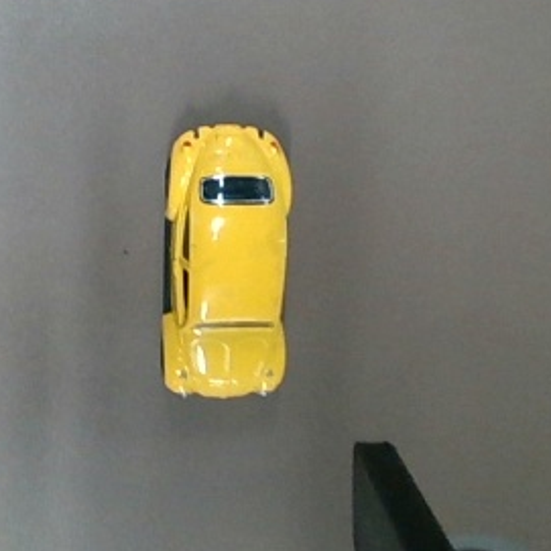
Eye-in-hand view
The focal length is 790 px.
1. Along whichever side is longest, how long is the yellow beetle car near <226, 169>?
about 106 mm
2. Judging by the image, how wide do you think the yellow beetle car near <226, 169> is?
about 46 mm
3. What's the camera's distance to the yellow beetle car near <226, 169>?
about 293 mm
